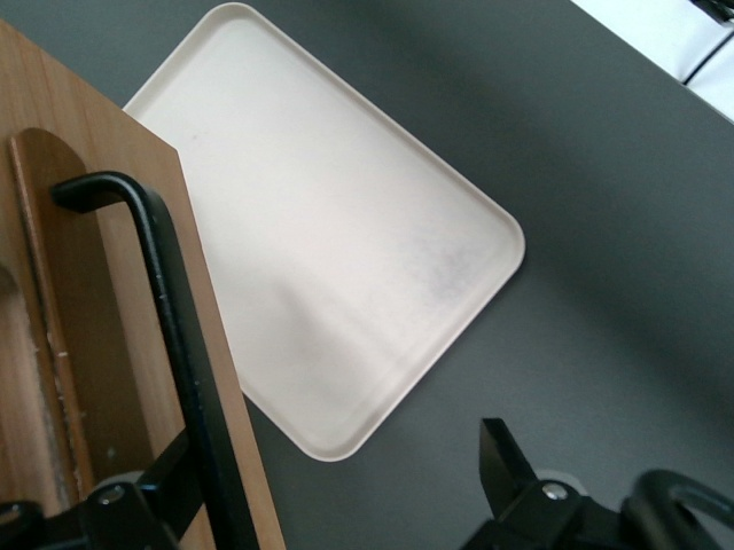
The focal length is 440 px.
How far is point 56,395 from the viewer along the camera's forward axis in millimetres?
126

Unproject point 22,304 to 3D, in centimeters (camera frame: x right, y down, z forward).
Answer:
(-10.1, 0.8, 12.7)

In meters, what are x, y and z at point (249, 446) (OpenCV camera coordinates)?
(-0.056, 0.077, 0.199)

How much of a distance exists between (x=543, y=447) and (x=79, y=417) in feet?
1.173

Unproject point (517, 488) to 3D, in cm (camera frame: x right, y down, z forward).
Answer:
(3.4, 5.0, 10.3)

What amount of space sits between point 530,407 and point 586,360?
0.064 metres

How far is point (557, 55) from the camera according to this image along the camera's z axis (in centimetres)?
41.2

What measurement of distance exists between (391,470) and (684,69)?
0.457 meters

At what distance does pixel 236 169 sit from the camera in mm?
428

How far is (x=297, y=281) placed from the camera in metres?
0.412

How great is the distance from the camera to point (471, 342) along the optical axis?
15.46 inches

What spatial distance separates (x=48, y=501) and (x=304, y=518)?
31.4 cm

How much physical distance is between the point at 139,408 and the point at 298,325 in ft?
0.826

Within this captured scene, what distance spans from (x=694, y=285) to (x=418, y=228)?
0.804ft

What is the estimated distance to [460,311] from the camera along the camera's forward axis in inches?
15.59

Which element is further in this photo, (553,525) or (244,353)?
(244,353)

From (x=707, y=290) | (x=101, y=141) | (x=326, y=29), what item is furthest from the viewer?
(x=326, y=29)

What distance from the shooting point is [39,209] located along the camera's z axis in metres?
0.139

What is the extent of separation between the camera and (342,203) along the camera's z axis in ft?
1.364

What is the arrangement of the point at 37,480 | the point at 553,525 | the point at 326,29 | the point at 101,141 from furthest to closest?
1. the point at 326,29
2. the point at 101,141
3. the point at 37,480
4. the point at 553,525

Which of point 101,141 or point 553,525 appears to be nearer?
point 553,525

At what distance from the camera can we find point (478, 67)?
0.418 m

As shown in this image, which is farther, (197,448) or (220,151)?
(220,151)
